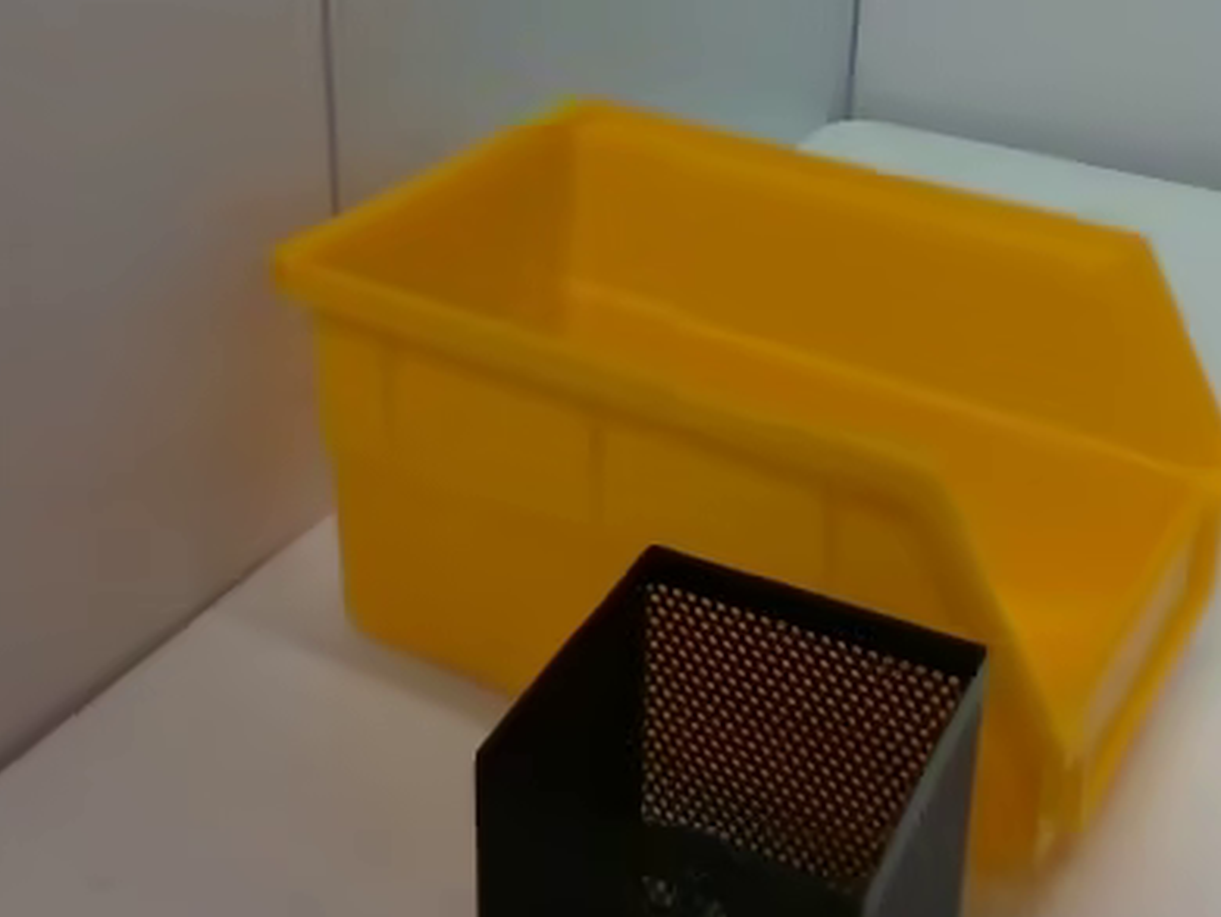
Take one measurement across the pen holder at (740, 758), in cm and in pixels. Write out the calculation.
Real size ≈ 8.9 cm
Edge pixels: (489, 737), (981, 737)
Size in the image = 981 - 489 = 492 px
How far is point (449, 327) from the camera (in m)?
0.454
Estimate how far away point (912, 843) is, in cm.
31.8
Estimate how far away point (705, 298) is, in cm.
57.0
